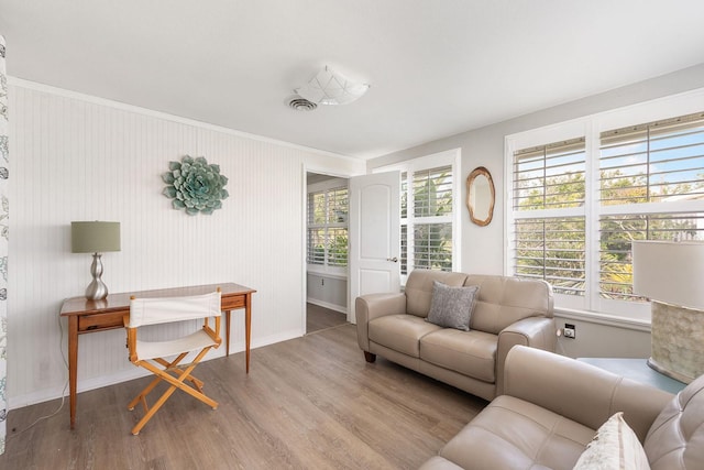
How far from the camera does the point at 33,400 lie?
2287 millimetres

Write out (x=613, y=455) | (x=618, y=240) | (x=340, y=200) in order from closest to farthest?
(x=613, y=455), (x=618, y=240), (x=340, y=200)

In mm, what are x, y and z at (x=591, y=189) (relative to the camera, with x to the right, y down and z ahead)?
(1961, -370, 2521)

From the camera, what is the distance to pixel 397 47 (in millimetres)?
1882

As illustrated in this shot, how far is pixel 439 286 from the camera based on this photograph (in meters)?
2.92

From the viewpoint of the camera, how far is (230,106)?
273cm

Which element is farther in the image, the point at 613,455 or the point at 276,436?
the point at 276,436

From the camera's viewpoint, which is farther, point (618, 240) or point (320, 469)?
point (618, 240)

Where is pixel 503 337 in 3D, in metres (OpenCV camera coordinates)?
(1.01, 0.68, 2.05)

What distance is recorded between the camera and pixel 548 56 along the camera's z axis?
6.50 ft

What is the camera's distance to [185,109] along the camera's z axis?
279 centimetres

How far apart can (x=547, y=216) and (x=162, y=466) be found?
10.9ft

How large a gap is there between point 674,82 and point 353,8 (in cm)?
236

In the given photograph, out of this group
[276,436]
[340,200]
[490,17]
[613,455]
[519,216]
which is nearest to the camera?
[613,455]

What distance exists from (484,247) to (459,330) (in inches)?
40.1

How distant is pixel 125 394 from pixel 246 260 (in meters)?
1.52

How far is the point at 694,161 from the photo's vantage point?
81.6 inches

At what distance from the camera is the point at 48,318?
2354mm

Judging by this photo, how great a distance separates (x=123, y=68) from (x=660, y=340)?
3631mm

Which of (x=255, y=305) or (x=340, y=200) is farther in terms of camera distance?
(x=340, y=200)

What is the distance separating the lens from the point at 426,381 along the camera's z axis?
8.68ft

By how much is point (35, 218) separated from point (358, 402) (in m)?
2.79

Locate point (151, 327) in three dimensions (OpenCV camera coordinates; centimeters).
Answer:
(-182, 84, 279)
